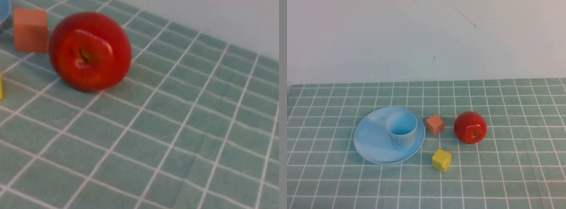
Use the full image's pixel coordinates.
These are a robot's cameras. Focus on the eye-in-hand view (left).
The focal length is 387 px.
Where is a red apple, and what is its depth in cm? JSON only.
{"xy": [91, 51], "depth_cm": 38.7}
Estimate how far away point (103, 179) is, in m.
0.340
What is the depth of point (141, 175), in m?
0.355
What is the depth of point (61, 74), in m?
0.400
